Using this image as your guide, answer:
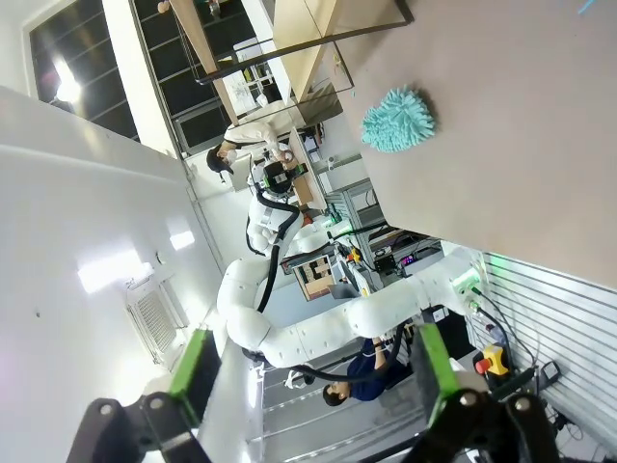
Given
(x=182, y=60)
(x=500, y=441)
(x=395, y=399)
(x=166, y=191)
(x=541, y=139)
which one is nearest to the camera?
(x=500, y=441)

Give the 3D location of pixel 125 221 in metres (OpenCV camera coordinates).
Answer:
(-1.777, -0.159, 2.996)

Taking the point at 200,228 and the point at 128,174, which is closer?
the point at 128,174

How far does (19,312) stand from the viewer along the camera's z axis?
1.365 metres

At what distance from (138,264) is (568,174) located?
3278 mm

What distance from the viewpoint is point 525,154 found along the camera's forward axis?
37.9cm

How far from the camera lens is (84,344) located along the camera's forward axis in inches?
71.77

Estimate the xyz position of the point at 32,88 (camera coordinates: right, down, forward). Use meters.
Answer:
(-3.503, -1.868, 3.055)

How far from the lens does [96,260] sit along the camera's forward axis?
91.03 inches

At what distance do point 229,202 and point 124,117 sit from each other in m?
2.193

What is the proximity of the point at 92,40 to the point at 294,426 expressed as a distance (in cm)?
621.9

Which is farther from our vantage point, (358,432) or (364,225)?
(358,432)

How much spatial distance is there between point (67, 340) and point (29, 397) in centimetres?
52.5

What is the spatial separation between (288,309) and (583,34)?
4901 mm

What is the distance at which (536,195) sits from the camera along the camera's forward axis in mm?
386

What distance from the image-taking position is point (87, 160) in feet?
8.373

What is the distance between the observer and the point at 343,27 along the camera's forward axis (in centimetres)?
73.1

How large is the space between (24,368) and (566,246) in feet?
6.850

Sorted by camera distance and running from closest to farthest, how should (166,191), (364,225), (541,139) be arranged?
(541,139) < (364,225) < (166,191)

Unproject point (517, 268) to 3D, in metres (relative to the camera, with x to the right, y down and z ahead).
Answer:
(0.458, 0.068, 0.694)

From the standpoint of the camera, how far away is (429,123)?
56.6cm

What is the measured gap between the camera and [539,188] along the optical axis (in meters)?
0.377

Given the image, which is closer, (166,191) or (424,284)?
(424,284)
